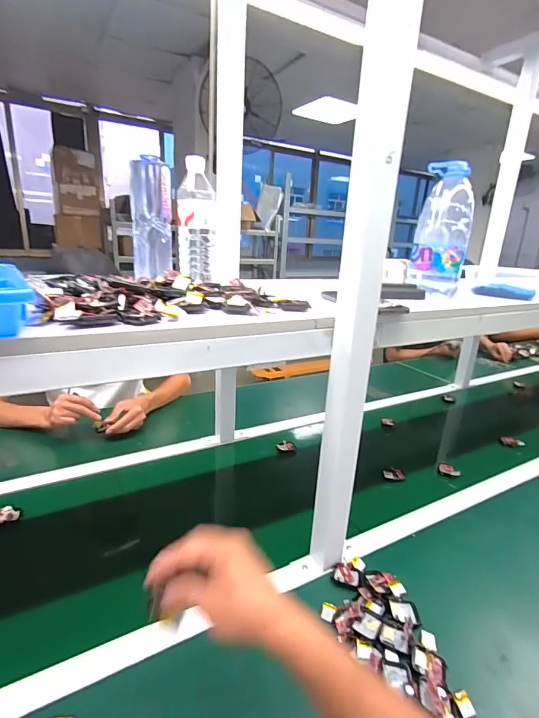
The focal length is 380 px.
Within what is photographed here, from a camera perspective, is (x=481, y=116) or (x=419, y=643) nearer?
(x=419, y=643)

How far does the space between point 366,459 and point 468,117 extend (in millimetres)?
1693

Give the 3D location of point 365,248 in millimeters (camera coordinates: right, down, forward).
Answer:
(119, -137, 465)

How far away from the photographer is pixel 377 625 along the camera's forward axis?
0.51 m

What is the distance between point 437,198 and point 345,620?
707 millimetres

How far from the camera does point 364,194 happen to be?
17.72 inches

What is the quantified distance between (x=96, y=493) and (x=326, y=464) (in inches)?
21.22

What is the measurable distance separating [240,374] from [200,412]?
151.6 cm

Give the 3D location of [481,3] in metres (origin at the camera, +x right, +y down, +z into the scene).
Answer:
(0.949, -1.592, 1.682)

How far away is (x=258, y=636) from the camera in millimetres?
317

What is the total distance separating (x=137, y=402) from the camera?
1.00 m

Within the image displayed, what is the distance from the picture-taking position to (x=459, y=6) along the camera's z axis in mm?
1719

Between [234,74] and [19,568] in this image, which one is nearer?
[234,74]

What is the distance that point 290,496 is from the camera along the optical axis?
958 mm

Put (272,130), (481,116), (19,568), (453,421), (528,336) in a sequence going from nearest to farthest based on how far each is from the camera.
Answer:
1. (19,568)
2. (453,421)
3. (481,116)
4. (528,336)
5. (272,130)

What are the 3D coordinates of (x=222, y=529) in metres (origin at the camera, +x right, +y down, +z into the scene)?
(-0.047, 0.172, 0.378)

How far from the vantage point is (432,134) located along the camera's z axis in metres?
1.91

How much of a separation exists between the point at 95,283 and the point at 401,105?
15.97 inches

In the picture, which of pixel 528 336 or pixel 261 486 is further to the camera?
pixel 528 336

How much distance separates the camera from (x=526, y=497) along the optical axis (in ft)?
2.47

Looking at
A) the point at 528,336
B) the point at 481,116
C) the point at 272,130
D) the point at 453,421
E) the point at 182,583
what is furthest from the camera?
the point at 272,130

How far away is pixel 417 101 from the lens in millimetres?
1859

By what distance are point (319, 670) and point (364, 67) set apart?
59.0 cm
